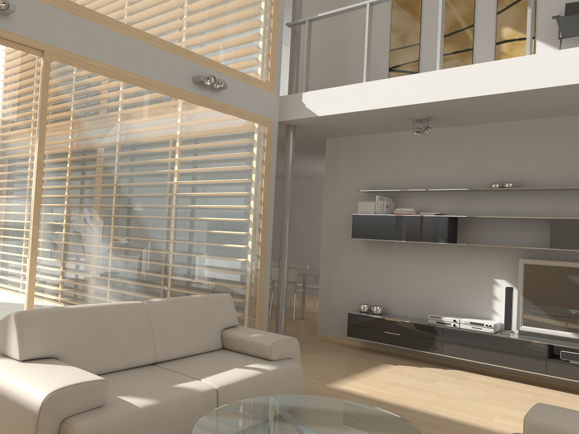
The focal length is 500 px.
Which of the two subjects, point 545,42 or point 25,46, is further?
point 545,42

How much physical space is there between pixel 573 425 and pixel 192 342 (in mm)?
2481

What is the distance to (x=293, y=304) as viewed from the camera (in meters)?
9.85

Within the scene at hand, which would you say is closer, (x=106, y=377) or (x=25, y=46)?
(x=106, y=377)

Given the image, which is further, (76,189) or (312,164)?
(312,164)

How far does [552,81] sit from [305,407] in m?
3.29

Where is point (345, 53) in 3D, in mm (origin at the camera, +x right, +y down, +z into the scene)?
(755, -2189, 6730)

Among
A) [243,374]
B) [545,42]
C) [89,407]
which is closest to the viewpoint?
[89,407]

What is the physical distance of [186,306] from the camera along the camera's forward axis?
3.81 metres

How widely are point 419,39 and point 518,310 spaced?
10.9 ft

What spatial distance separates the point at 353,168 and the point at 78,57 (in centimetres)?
366

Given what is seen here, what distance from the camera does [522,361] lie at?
16.1ft

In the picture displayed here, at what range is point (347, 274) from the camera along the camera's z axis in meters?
6.51

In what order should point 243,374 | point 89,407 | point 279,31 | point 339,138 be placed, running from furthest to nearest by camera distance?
point 339,138
point 279,31
point 243,374
point 89,407

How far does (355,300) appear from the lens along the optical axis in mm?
6419

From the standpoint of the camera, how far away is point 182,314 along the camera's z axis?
3.75 m

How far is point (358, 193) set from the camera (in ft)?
21.3

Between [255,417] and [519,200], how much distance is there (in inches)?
152

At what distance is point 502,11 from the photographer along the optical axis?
5495 millimetres

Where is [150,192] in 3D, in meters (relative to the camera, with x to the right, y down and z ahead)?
(-1.26, -0.22, 4.53)

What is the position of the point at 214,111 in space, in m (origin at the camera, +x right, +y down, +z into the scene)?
(-0.77, -1.09, 5.13)

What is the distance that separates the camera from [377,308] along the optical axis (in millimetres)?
6024

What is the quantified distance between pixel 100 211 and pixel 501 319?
4.15 metres
